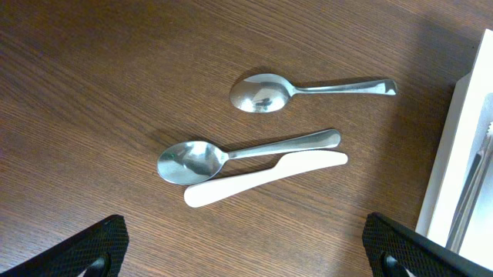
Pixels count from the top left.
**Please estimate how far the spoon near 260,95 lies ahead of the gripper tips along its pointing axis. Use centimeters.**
Approx. 18.8 cm.

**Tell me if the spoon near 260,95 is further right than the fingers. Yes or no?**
yes

